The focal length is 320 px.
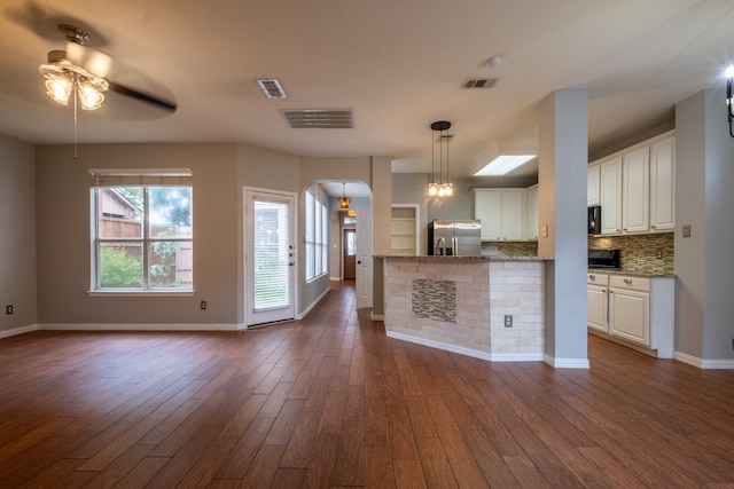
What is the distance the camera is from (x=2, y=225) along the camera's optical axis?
425 centimetres

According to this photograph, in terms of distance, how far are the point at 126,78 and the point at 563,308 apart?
4529 millimetres

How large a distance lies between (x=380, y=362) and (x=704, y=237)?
3385 millimetres

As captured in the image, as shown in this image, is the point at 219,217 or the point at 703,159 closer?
the point at 703,159

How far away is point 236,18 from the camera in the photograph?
6.83 ft

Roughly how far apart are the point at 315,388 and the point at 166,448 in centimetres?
107

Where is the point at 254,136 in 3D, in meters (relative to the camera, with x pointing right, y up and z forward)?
(-1.52, 1.45, 4.28)

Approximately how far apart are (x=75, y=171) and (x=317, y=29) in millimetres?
4628

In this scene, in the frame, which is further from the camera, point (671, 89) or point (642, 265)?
point (642, 265)

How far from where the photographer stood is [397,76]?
2.77 meters

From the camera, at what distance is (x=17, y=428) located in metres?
2.07

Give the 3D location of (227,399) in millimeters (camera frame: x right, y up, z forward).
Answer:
(-1078, -1198, 2457)

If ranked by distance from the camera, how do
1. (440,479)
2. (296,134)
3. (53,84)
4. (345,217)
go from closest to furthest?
(440,479) → (53,84) → (296,134) → (345,217)

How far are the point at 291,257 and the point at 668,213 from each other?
4.84 m

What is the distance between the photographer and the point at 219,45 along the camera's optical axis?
7.68 ft

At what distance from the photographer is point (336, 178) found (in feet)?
17.2

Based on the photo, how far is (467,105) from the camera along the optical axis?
10.9 feet

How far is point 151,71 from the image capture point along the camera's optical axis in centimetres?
267

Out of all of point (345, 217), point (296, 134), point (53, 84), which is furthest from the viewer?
point (345, 217)

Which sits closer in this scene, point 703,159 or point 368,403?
point 368,403

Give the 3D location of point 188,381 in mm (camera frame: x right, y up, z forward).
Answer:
(-1563, -1206, 2783)

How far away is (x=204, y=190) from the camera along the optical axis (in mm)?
4594

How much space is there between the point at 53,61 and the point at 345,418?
331cm
